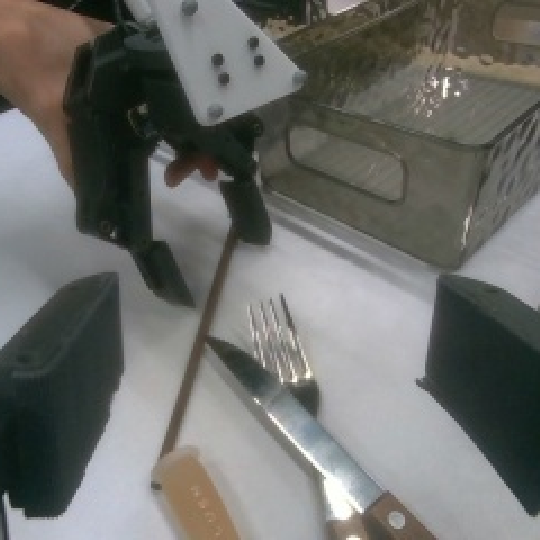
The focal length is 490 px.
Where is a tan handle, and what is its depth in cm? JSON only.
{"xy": [201, 511], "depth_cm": 17.6}
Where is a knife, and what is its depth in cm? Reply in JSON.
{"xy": [286, 419], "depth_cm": 20.8}
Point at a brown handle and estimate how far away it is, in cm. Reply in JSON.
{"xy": [388, 514], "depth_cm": 17.2}
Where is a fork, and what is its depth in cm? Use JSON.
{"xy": [275, 347], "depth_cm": 24.3}
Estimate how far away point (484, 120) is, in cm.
38.1
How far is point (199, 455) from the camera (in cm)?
20.6
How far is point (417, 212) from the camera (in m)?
0.256
